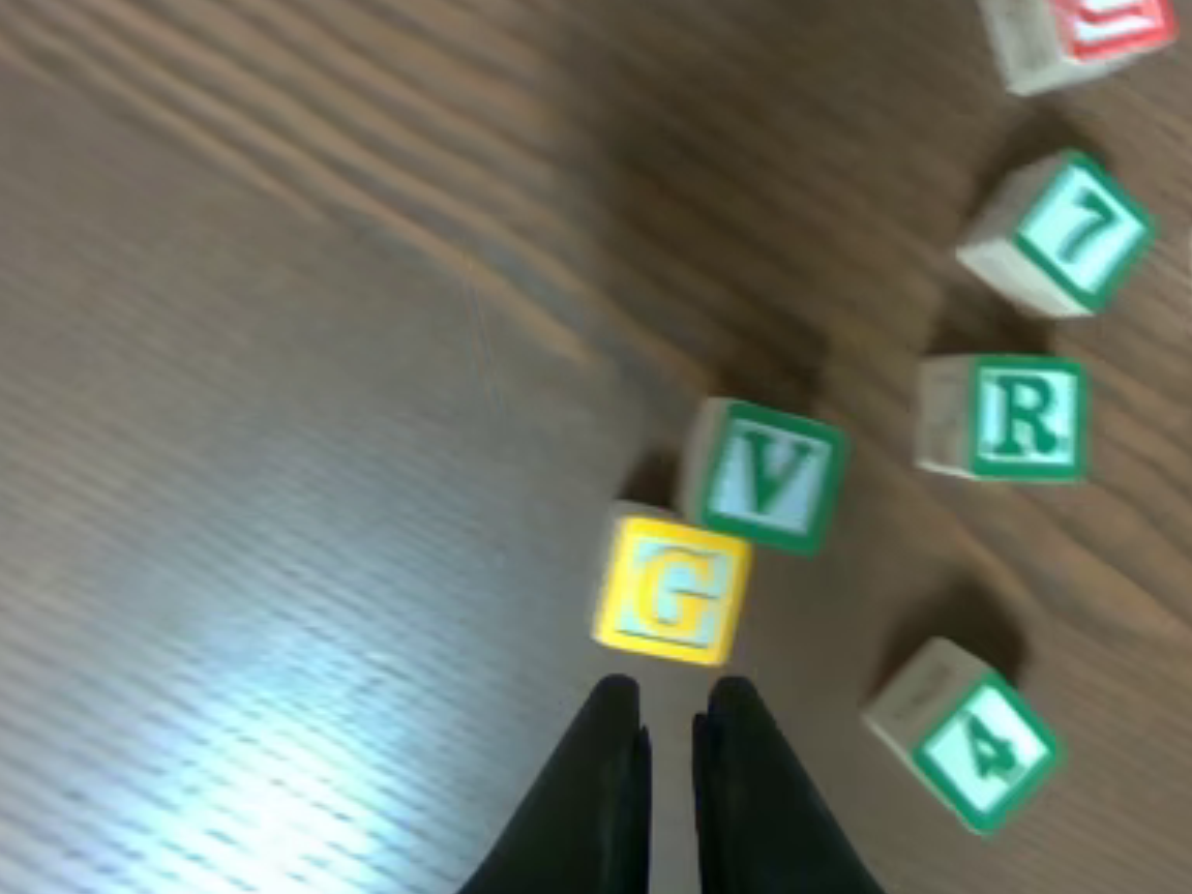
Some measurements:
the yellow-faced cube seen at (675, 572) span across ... 32mm
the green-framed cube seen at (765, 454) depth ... 235mm
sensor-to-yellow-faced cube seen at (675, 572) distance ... 232mm
